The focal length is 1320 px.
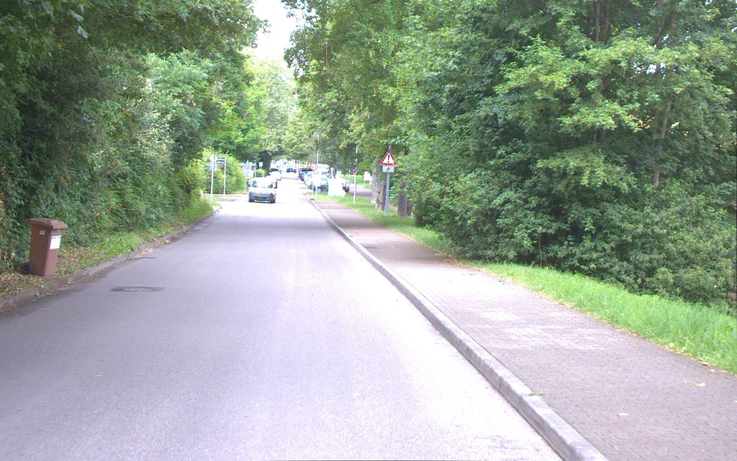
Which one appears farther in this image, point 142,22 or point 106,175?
point 106,175

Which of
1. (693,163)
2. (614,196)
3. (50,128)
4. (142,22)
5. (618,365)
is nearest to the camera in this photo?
(618,365)

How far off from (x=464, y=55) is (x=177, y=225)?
17.8m

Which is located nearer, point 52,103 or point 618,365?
point 618,365

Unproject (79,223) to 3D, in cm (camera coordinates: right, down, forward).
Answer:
(-564, -5, 2588)

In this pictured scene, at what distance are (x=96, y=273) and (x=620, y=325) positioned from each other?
11.0 m

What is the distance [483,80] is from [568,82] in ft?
12.0

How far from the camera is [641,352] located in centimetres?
1283

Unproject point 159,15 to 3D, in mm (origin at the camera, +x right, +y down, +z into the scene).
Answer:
(-2814, -2839, 17872)

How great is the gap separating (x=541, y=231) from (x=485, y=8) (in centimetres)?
471

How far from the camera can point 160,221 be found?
39739 millimetres

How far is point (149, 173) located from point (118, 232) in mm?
2256

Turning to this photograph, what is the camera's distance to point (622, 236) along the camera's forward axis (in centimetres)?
2697

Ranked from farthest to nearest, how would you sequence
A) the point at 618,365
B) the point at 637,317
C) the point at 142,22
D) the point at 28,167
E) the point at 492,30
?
the point at 492,30, the point at 28,167, the point at 142,22, the point at 637,317, the point at 618,365

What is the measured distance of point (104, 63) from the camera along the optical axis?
23.0 meters

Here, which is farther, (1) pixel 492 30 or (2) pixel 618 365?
(1) pixel 492 30

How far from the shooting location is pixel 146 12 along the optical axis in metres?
17.5

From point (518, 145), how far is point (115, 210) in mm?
8744

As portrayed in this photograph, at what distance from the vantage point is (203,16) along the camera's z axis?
60.0 ft

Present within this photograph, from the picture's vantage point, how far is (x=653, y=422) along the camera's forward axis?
8.69 meters

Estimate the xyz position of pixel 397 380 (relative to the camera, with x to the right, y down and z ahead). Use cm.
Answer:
(28, 134, 1148)

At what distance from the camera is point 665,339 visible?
44.8ft

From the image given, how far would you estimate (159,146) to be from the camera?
33.2 meters
